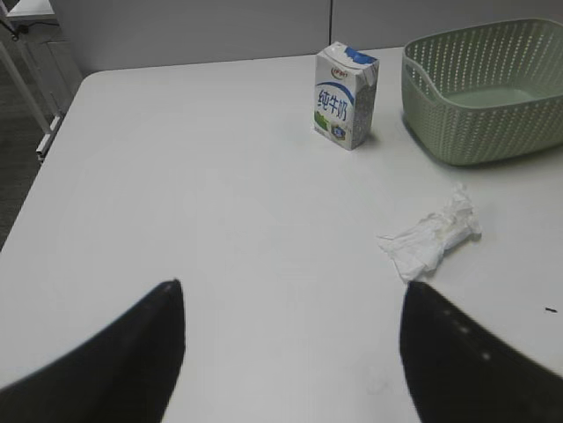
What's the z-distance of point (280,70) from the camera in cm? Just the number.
63.7
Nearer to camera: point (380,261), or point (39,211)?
point (380,261)
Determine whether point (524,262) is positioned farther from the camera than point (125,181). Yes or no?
No.
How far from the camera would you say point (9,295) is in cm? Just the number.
38.9
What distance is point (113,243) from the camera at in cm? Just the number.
42.5
